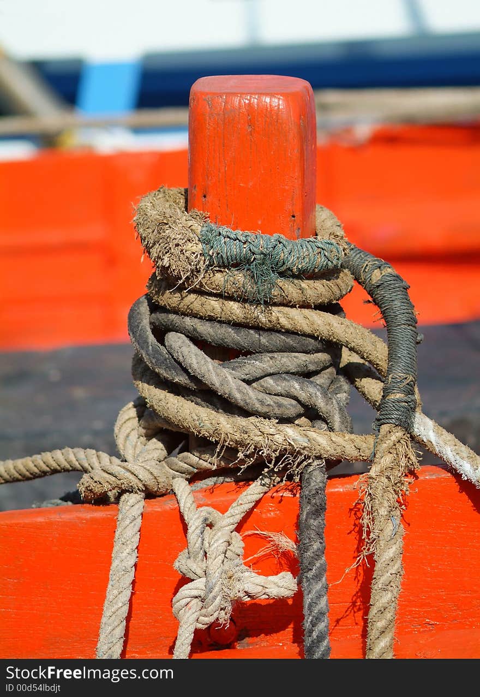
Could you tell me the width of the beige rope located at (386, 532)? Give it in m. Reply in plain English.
Measured across, the beige rope located at (386, 532) comes to 0.033 m.
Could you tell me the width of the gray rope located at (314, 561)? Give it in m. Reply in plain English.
Measured across, the gray rope located at (314, 561) comes to 0.022 m.
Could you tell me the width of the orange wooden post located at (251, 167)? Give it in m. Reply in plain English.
Measured across, the orange wooden post located at (251, 167) comes to 0.111 m.
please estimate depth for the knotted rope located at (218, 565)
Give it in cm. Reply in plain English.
From the viewpoint of this photo, the knotted rope located at (218, 565) is 91.6 cm away.
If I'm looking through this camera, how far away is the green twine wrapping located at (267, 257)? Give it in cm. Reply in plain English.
The green twine wrapping located at (267, 257) is at a depth of 92.1 cm.
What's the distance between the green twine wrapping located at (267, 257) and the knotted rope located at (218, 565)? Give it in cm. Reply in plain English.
The Euclidean distance from the green twine wrapping located at (267, 257) to the knotted rope located at (218, 565) measures 26.7 cm.
